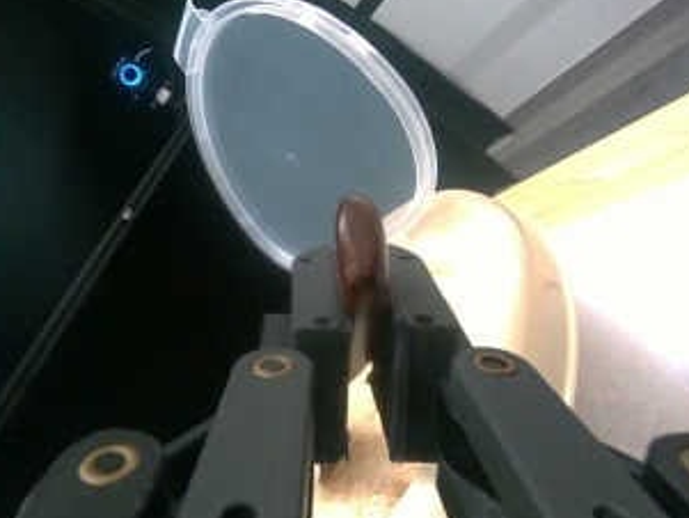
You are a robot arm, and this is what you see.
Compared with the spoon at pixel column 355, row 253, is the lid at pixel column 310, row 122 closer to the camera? no
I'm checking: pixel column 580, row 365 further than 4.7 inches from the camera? yes
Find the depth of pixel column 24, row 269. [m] 1.029 meters
